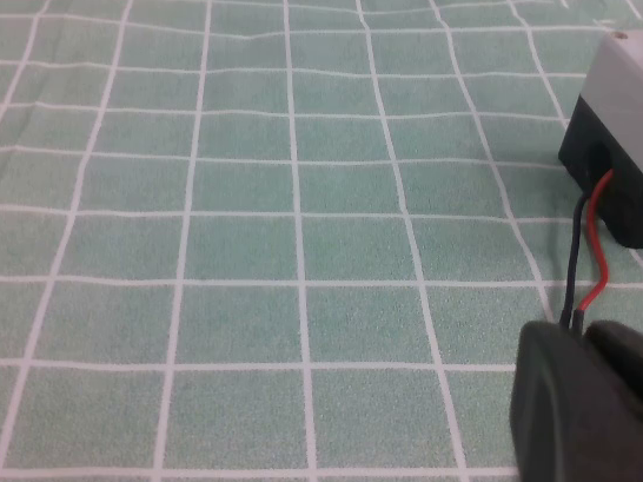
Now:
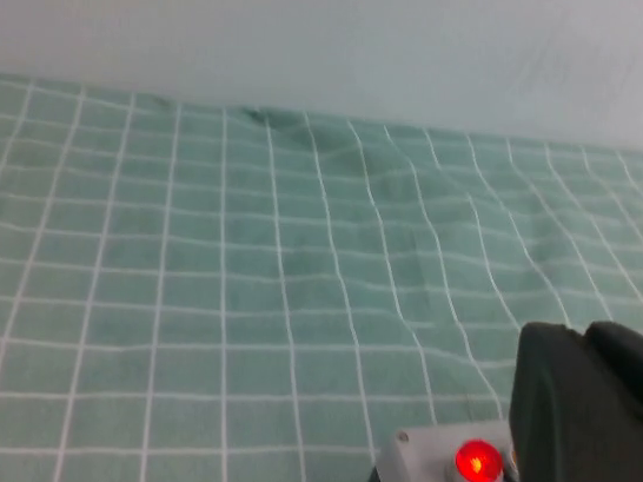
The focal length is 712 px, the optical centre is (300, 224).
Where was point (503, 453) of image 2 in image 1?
out of view
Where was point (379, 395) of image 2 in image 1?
[562, 72]
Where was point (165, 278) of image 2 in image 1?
out of view
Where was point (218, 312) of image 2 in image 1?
[354, 10]
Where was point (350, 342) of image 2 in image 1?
[518, 25]
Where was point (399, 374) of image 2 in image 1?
[582, 53]
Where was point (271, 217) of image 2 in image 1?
out of view
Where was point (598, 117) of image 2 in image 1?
out of view
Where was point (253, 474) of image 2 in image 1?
[422, 133]
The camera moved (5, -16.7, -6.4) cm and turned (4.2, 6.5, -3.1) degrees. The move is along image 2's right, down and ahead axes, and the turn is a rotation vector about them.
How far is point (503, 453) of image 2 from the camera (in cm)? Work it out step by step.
In image 1: out of view, so can't triangulate
Depth by eye ~ 38.4 cm
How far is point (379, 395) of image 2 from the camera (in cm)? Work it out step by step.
In image 1: (562, 72)
Lens distortion: small
Corrected for the turn = (562, 72) rotated by (-4.2, -6.5, 3.1) degrees = (477, 142)
Shift in y = 142 - 395 = -253 px
Pixels from centre = 142 - 224 = -82 px
Depth = (focal length * move down - pixels from centre * move ahead) / shift = (712 * (-16.7) - (-82) * (-6.4)) / (-253) = (-11890.4 - 524.8) / (-253) = -12415.2 / (-253) = 49.1 cm
